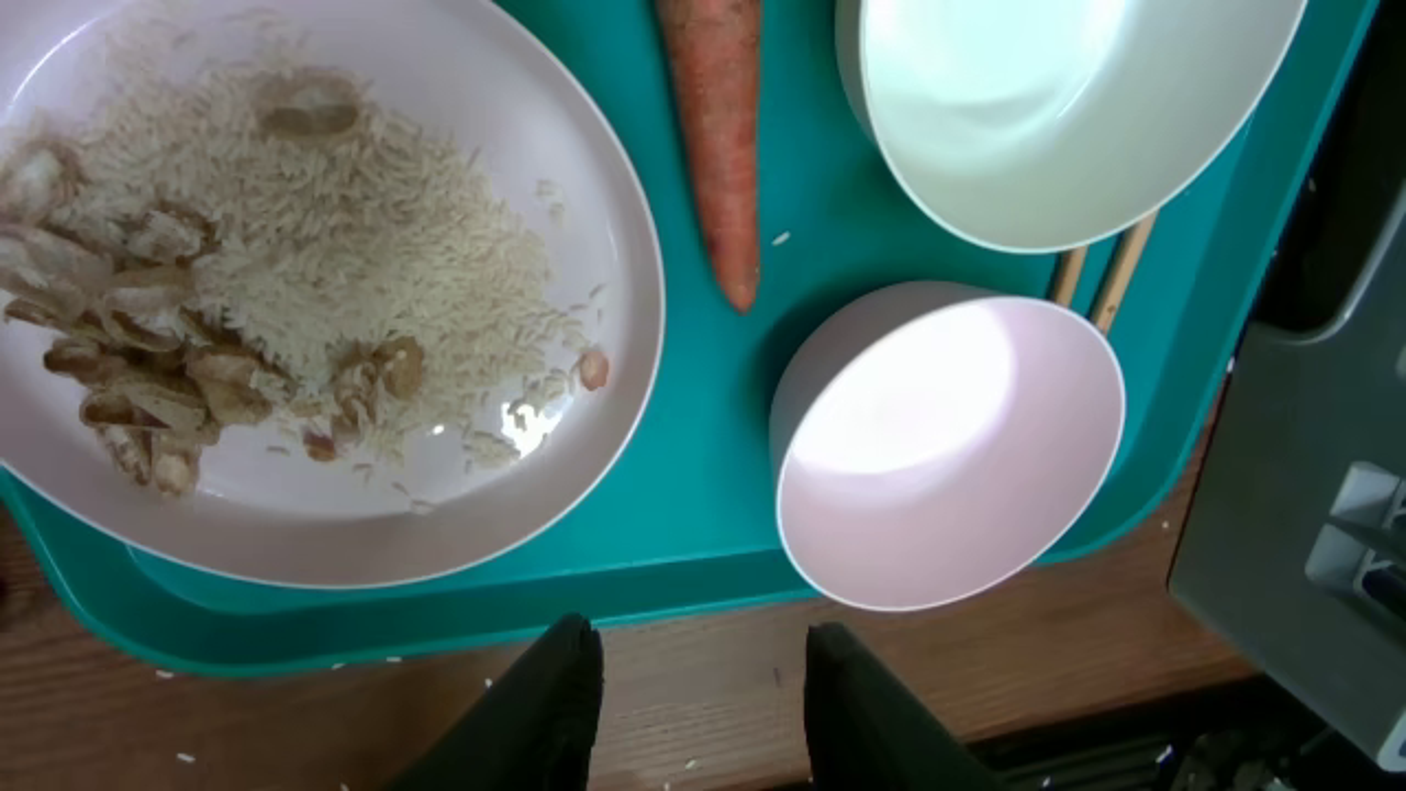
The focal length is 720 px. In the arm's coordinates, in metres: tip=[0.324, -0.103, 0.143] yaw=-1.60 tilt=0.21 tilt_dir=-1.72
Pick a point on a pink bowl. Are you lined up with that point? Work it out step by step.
Pink bowl: pixel (950, 407)
Spot straight below the gripper: (606, 294)
Gap right in the image ≈ 0.127 m
Gap up in the image ≈ -0.054 m
Image right, in the arm's axes = (cos(yaw), sin(yaw)) = (cos(-1.60), sin(-1.60)) = (-0.029, -1.000)
Image up, in the arm's axes = (-sin(yaw), cos(yaw)) = (1.000, -0.029)
Move = gap right × image right + gap up × image up = 0.127 × (-0.029, -1.000) + (-0.054) × (1.000, -0.029) = (-0.058, -0.125) m
Goal = tip + move = (0.324, -0.103) + (-0.058, -0.125) = (0.266, -0.228) m
Distance to move = √((-0.058)² + (-0.125)²) = 0.138 m
Lined up (within 0.02 m)? 0.138 ≥ 0.02, so no
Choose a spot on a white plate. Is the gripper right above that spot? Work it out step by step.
White plate: pixel (286, 524)
Spot straight below the gripper: (606, 294)
Gap right in the image ≈ -0.108 m
Gap up in the image ≈ -0.072 m
Image right, in the arm's axes = (cos(yaw), sin(yaw)) = (cos(-1.60), sin(-1.60)) = (-0.029, -1.000)
Image up, in the arm's axes = (-sin(yaw), cos(yaw)) = (1.000, -0.029)
Move = gap right × image right + gap up × image up = -0.108 × (-0.029, -1.000) + (-0.072) × (1.000, -0.029) = (-0.069, 0.110) m
Goal = tip + move = (0.324, -0.103) + (-0.069, 0.110) = (0.255, 0.007) m
Distance to move = √((-0.069)² + 0.110²) = 0.130 m
Lined up (within 0.02 m)? 0.130 ≥ 0.02, so no
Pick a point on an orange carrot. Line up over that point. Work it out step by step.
Orange carrot: pixel (715, 31)
Spot straight below the gripper: (606, 294)
Gap right in the image ≈ 0.028 m
Gap up in the image ≈ 0.072 m
Image right, in the arm's axes = (cos(yaw), sin(yaw)) = (cos(-1.60), sin(-1.60)) = (-0.029, -1.000)
Image up, in the arm's axes = (-sin(yaw), cos(yaw)) = (1.000, -0.029)
Move = gap right × image right + gap up × image up = 0.028 × (-0.029, -1.000) + 0.072 × (1.000, -0.029) = (0.071, -0.030) m
Goal = tip + move = (0.324, -0.103) + (0.071, -0.030) = (0.395, -0.133) m
Distance to move = √(0.071² + (-0.030)²) = 0.077 m
Lined up already (within 0.02 m)? 0.077 ≥ 0.02, so no
